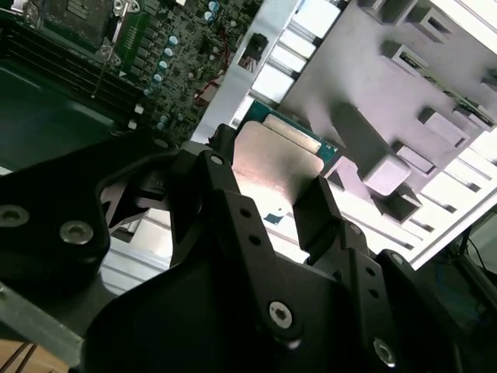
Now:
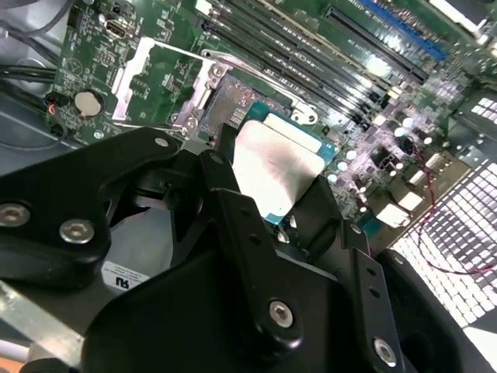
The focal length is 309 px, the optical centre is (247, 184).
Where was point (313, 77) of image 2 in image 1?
out of view
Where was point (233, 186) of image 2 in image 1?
on the gripper
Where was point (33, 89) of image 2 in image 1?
out of view
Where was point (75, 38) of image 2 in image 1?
out of view
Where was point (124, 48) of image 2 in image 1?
out of view
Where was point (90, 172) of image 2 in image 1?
on the gripper
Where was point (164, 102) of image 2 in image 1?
out of view
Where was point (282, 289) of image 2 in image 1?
on the gripper
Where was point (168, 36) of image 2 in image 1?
out of view
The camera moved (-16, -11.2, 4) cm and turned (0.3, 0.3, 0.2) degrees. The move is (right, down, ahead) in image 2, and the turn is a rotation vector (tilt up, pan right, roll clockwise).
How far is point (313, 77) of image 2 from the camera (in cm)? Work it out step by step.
Same point in image 1: out of view, so can't triangulate
Depth by eye: about 23.1 cm
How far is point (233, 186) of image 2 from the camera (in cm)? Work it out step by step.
Same point in image 1: it moves with the camera, so can't triangulate
Depth by eye: about 10.2 cm
